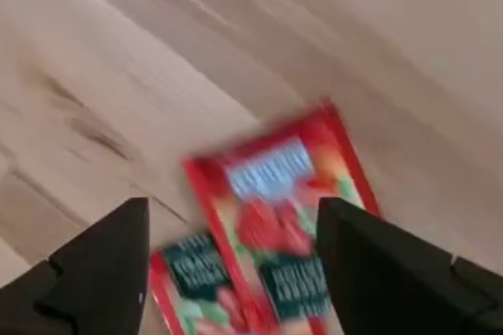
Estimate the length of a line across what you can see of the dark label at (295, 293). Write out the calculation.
Actual span ≈ 2.6 cm
Edges: (287, 255), (301, 316)
Span in the image = √((301 - 287)² + (316 - 255)²) = 63 px
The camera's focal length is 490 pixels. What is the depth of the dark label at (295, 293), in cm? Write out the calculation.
Depth = focal length × actual span / span in the image = 490 × 2.6 / 63 = 20.2 cm
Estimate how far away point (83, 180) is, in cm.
22.3
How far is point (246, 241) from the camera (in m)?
0.195
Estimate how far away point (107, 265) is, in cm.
7.2
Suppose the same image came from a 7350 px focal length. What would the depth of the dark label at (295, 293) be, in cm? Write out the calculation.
Depth = focal length × actual span / span in the image = 7350 × 2.6 / 63 = 303.3 cm
